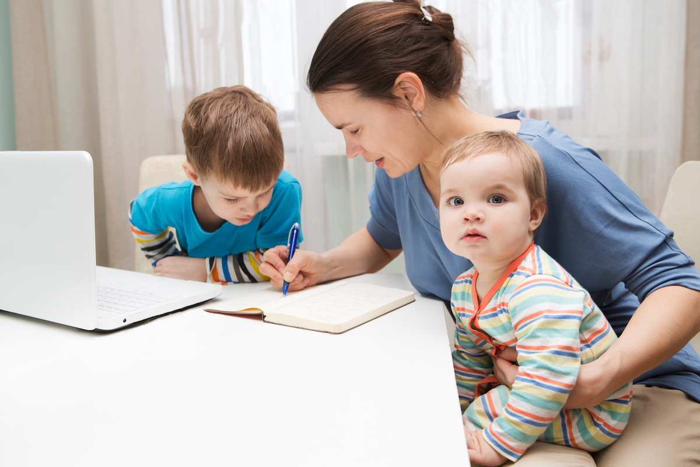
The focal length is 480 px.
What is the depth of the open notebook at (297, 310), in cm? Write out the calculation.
Opposite edges: (211, 307), (401, 306)
Physical size ≈ 35.0 cm
Size in the image = √((401 - 211)² + (307 - 306)²) = 190 px
Depth = focal length · physical size / size in the image = 480 · 35.0 / 190 = 88.4 cm
